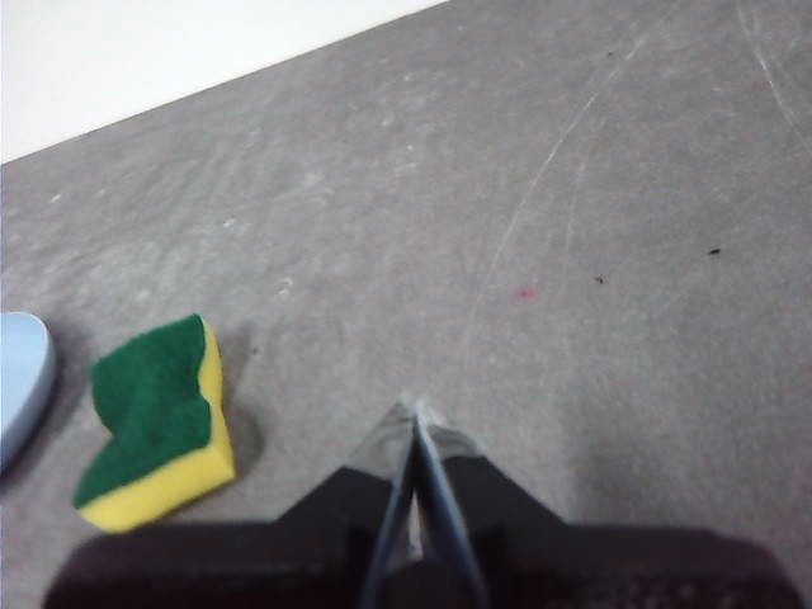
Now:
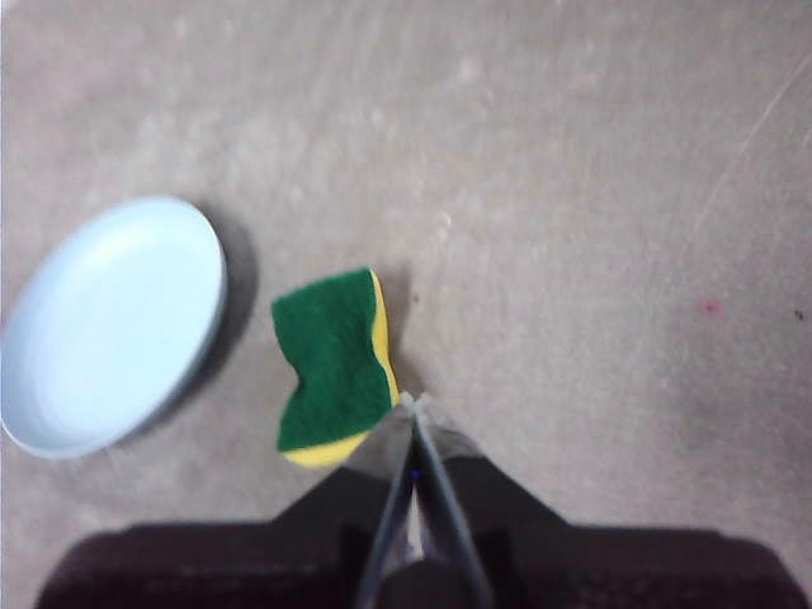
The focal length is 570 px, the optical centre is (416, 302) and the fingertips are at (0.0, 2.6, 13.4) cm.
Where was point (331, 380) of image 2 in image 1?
[143, 417]
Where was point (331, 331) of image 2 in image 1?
[151, 373]
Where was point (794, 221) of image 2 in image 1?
[583, 219]
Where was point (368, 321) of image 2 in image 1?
[195, 361]
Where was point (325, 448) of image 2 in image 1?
[128, 488]
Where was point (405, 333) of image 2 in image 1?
[241, 382]
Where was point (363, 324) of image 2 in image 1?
[189, 364]
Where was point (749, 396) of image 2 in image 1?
[569, 350]
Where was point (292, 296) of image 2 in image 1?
[113, 353]
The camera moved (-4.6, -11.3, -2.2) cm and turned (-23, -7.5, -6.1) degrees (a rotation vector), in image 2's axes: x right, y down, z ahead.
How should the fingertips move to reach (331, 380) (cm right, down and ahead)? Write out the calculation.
In image 1: (143, 417)
Lens distortion: small
Corrected for the turn = (143, 417) rotated by (23, 7.5, 6.1) degrees = (230, 160)
Parallax in y = 160 - 380 = -220 px
Pixels from centre = 160 - 302 = -142 px
Depth = (focal length · move down - pixels from centre · move ahead) / parallax = (570 · (-11.3) - (-142) · (-2.2)) / (-220) = (-6441 - 312.4) / (-220) = -6753.4 / (-220) = 30.7 cm
Right of the camera = (x - centre x) · depth / focal length = (331 - 416) · 30.7 / 570 = -4.6 cm
Down from the camera = (y - centre y) · depth / focal length = (380 - 302) · 30.7 / 570 = 4.2 cm
Offset = (right, down, depth) - fingertips = (-4.6, 4.2, 30.7) - (0.0, 2.6, 13.4) = (-4.6, 1.6, 17.3) cm
Between the fingers? no
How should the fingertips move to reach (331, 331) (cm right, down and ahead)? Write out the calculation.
In image 1: (151, 373)
Lens distortion: small
Corrected for the turn = (151, 373) rotated by (23, 7.5, 6.1) degrees = (235, 117)
Parallax in y = 117 - 331 = -214 px
Pixels from centre = 117 - 302 = -185 px
Depth = (focal length · move down - pixels from centre · move ahead) / parallax = (570 · (-11.3) - (-185) · (-2.2)) / (-214) = (-6441 - 407) / (-214) = -6848 / (-214) = 32.0 cm
Right of the camera = (x - centre x) · depth / focal length = (331 - 416) · 32.0 / 570 = -4.8 cm
Down from the camera = (y - centre y) · depth / focal length = (331 - 302) · 32.0 / 570 = 1.6 cm
Offset = (right, down, depth) - fingertips = (-4.8, 1.6, 32.0) - (0.0, 2.6, 13.4) = (-4.8, -1.0, 18.6) cm
Between the fingers? no
